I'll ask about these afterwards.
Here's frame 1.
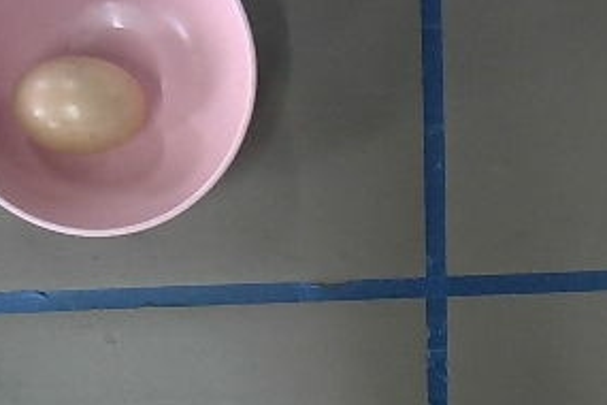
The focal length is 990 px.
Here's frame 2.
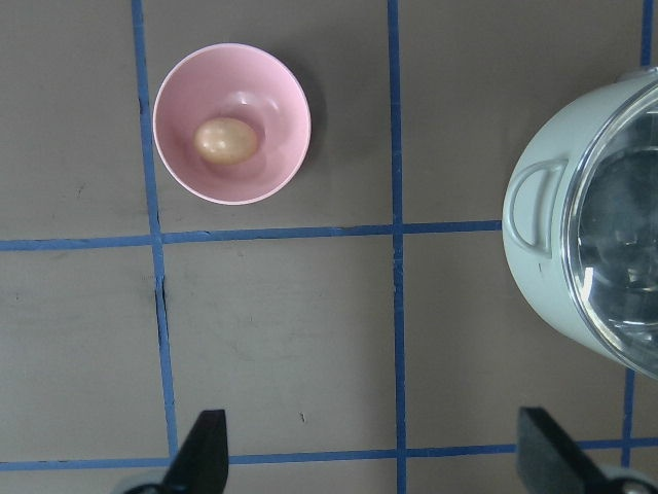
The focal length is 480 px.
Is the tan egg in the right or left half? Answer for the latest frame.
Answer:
Left.
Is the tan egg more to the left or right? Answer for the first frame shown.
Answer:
Left.
